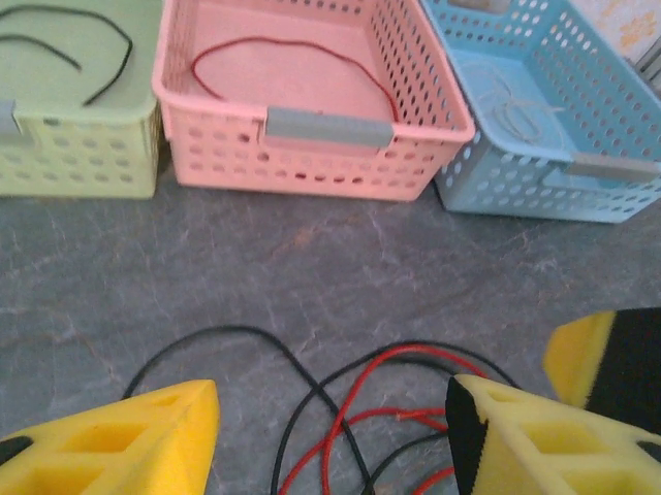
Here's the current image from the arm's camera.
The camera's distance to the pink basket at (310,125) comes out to 241mm.
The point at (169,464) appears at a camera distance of 70mm.
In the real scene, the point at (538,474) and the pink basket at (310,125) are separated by 217mm, point to point.
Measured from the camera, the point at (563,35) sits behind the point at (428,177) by 152mm.
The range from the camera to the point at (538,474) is 55mm.
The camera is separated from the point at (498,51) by 512mm.
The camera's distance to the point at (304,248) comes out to 294mm.
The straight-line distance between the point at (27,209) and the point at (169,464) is 262mm.
